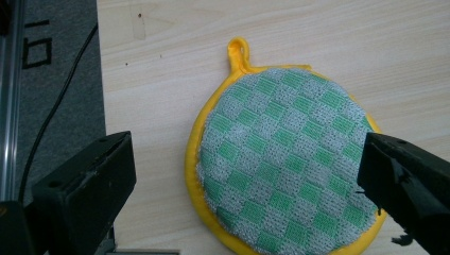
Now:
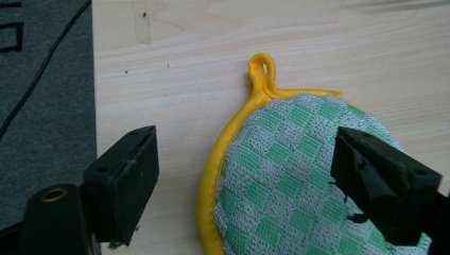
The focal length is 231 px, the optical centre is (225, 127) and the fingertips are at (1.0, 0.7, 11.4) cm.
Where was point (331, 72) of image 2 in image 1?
[306, 49]
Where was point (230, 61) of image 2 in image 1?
[214, 47]
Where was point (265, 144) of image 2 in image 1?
[235, 110]
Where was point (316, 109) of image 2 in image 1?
[281, 80]
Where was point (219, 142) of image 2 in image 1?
[200, 114]
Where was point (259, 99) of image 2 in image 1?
[236, 76]
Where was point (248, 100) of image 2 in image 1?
[227, 78]
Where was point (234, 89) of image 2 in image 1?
[216, 71]
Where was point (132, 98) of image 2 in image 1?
[132, 85]
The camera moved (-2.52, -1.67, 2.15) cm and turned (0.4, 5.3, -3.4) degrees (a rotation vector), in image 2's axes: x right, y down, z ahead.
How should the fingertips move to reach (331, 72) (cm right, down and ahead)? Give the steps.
In image 1: (306, 49)
Lens distortion: small
Corrected for the turn = (306, 49) rotated by (-0.4, -5.3, 3.4) degrees = (287, 57)
Parallax in x = 287 - 331 = -44 px
Pixels from centre = 287 - 225 = 62 px
Depth = (focal length · move right - pixels from centre · move ahead) / parallax = (231 · (-2.52) - 62 · 2.15) / (-44) = (-582.12 - 133.3) / (-44) = -715.42 / (-44) = 16.3 cm
Right of the camera = (x - centre x) · depth / focal length = (331 - 225) · 16.3 / 231 = 7.5 cm
Down from the camera = (y - centre y) · depth / focal length = (72 - 127) · 16.3 / 231 = -3.9 cm
Offset = (right, down, depth) - fingertips = (7.5, -3.9, 16.3) - (1.0, 0.7, 11.4) = (6.5, -4.6, 4.9) cm
Would the fingertips close on that exact spot? no
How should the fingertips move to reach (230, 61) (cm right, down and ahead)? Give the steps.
In image 1: (214, 47)
Lens distortion: small
Corrected for the turn = (214, 47) rotated by (-0.4, -5.3, 3.4) degrees = (197, 47)
Parallax in x = 197 - 230 = -33 px
Pixels from centre = 197 - 225 = -28 px
Depth = (focal length · move right - pixels from centre · move ahead) / parallax = (231 · (-2.52) - (-28) · 2.15) / (-33) = (-582.12 - (-60.2)) / (-33) = -521.92 / (-33) = 15.8 cm
Right of the camera = (x - centre x) · depth / focal length = (230 - 225) · 15.8 / 231 = 0.3 cm
Down from the camera = (y - centre y) · depth / focal length = (61 - 127) · 15.8 / 231 = -4.5 cm
Offset = (right, down, depth) - fingertips = (0.3, -4.5, 15.8) - (1.0, 0.7, 11.4) = (-0.7, -5.2, 4.4) cm
Would the fingertips close on that exact spot? no
